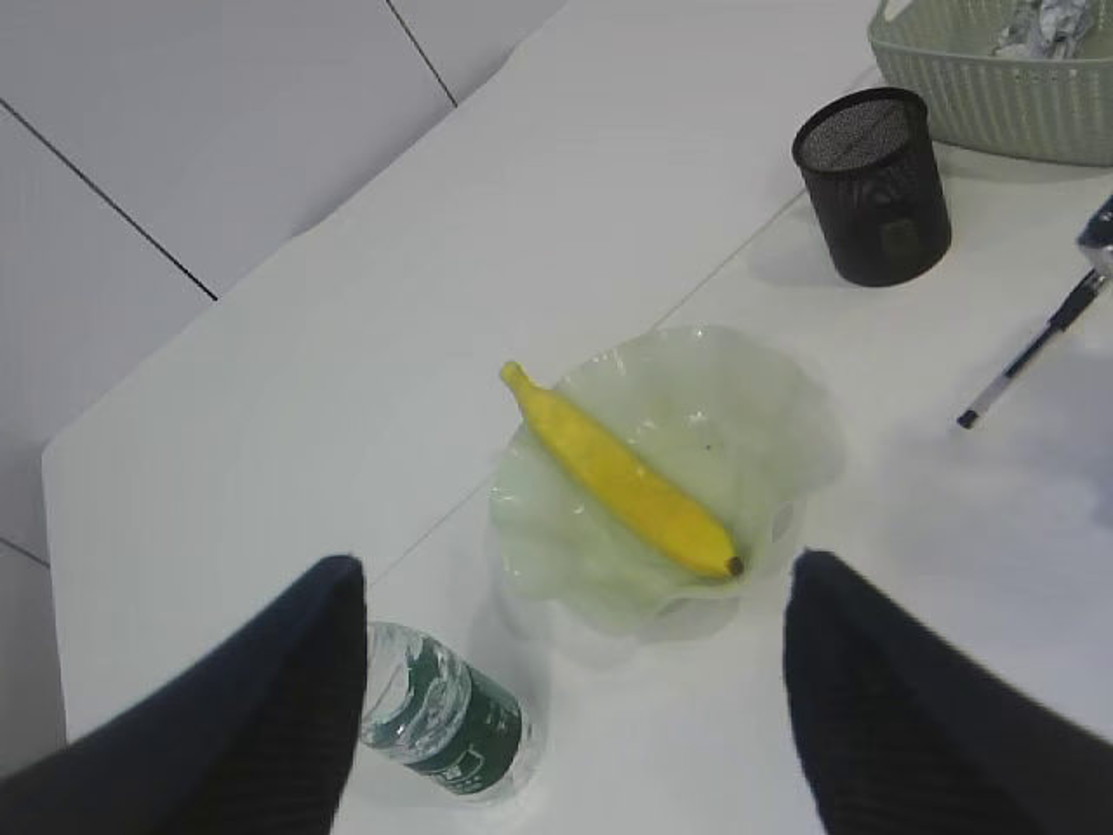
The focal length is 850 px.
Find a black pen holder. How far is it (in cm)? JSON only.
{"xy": [873, 183], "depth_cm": 54.1}
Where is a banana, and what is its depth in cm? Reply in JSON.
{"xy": [618, 472], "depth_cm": 55.8}
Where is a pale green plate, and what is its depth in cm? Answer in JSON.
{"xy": [764, 409], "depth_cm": 54.7}
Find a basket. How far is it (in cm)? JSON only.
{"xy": [1009, 89], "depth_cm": 56.7}
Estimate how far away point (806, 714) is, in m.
0.11
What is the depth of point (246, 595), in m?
0.71
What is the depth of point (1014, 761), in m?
0.07
